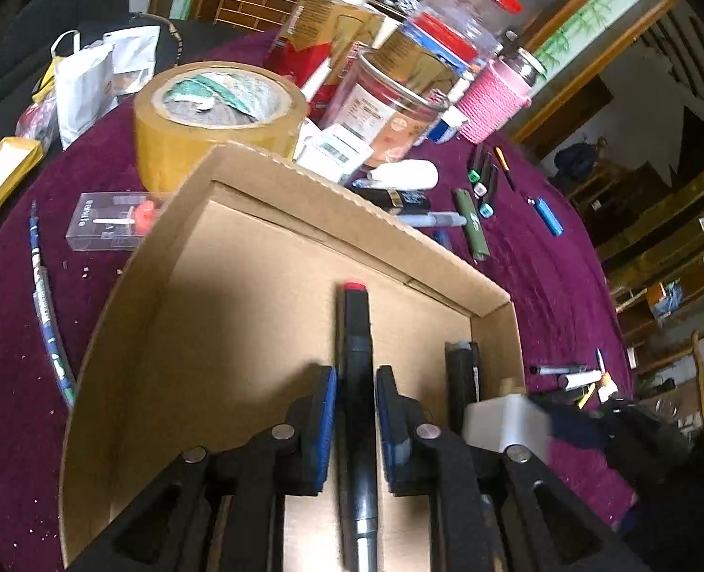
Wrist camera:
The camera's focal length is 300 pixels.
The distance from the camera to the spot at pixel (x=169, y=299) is 0.110m.
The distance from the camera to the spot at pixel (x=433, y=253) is 0.160m.
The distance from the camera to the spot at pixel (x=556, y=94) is 0.816m.
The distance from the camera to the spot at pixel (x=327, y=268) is 0.159m.
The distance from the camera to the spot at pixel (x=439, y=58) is 0.148m.
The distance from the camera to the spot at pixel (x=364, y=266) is 0.173m.
